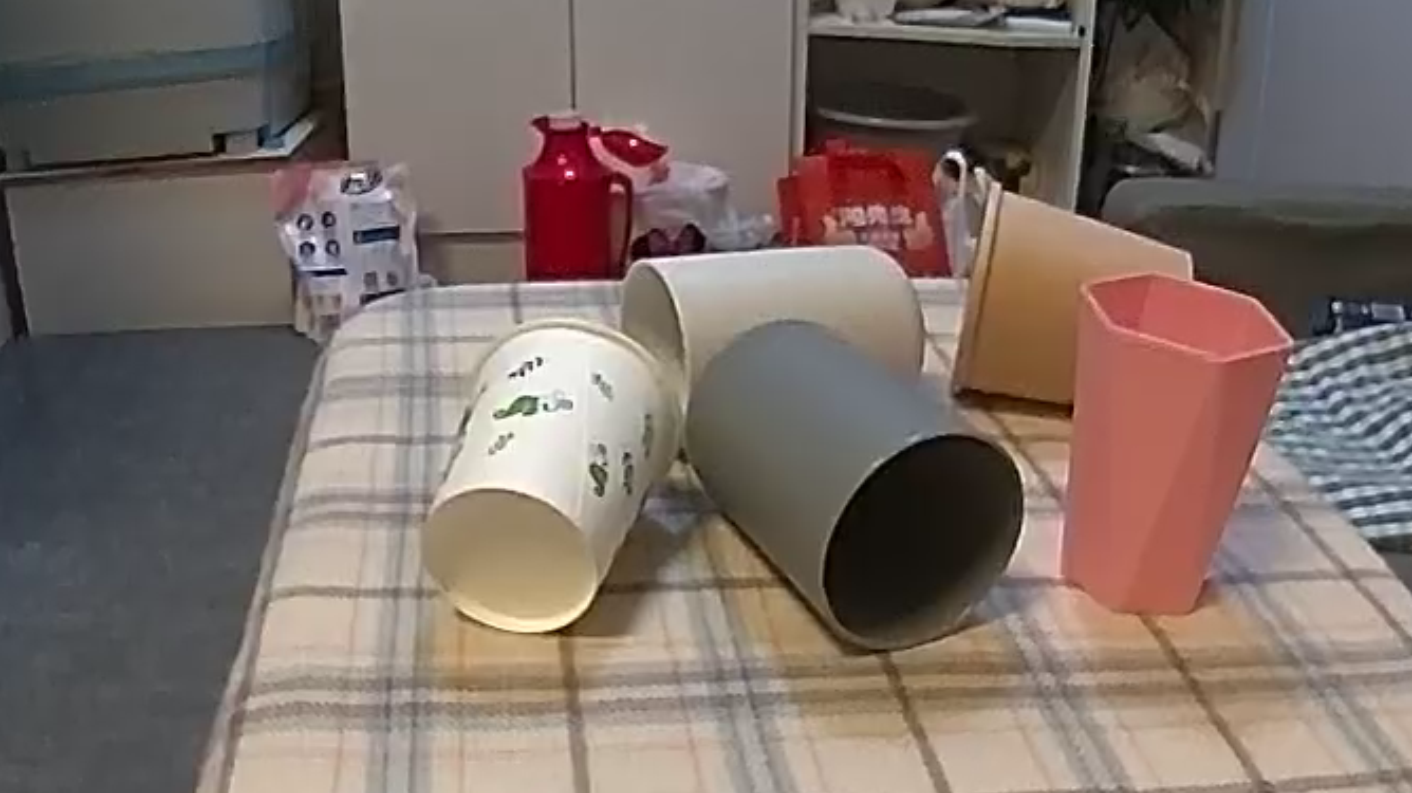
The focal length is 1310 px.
<question>Does the white cup seen at column 569, row 430 come in wider than 3.3 centimetres? Write 1 for yes and 0 for no.</question>
<answer>1</answer>
<question>Assess: is the grey cup seen at column 838, row 459 narrow enough for a finger spread of 4 centimetres? Write 1 for yes and 0 for no.</question>
<answer>0</answer>
<question>To bring the white cup seen at column 569, row 430 to the tan cup seen at column 1038, row 259, should the robot move it toward the left or the right side of the image?</question>
<answer>right</answer>
<question>what's the camera-frame offset from the white cup seen at column 569, row 430 to the grey cup seen at column 838, row 459 (left/right, up/down, forward/back)?</question>
<answer>7 centimetres right / 1 centimetre down / 2 centimetres back</answer>
